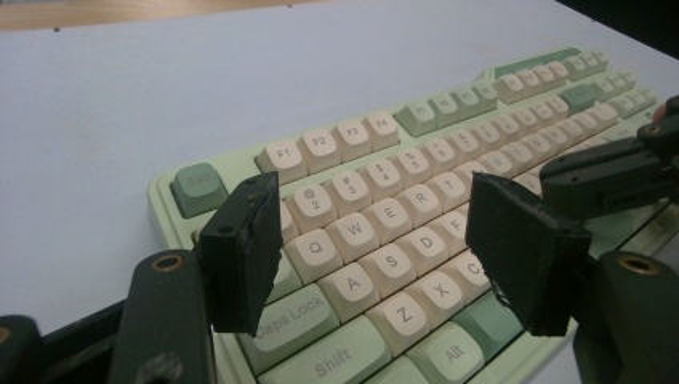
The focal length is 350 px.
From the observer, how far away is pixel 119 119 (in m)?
0.209

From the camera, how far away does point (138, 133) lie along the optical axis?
0.204 m

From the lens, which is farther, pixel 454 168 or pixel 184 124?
pixel 184 124

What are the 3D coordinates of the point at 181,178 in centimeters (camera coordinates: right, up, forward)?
(-6.2, 0.5, 13.6)

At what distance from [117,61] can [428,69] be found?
247mm

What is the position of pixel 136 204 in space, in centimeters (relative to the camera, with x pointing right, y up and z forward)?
(-10.1, -0.6, 17.2)

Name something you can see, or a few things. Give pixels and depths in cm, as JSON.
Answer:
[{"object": "letter keys", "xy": [393, 261], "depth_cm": 13.6}]

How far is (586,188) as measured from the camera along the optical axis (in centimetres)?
14.8

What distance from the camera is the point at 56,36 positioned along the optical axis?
259 mm

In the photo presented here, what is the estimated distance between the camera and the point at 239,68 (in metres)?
0.265

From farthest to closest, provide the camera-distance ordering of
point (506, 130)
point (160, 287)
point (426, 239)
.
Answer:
point (506, 130), point (426, 239), point (160, 287)

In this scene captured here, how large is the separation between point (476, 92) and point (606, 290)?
0.597 feet

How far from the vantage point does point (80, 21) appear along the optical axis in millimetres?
288

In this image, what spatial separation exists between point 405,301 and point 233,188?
8.5cm

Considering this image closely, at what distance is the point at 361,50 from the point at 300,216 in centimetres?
22.2

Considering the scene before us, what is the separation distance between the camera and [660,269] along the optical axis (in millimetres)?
62

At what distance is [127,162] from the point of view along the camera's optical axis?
0.617 ft

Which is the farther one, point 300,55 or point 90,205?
point 300,55
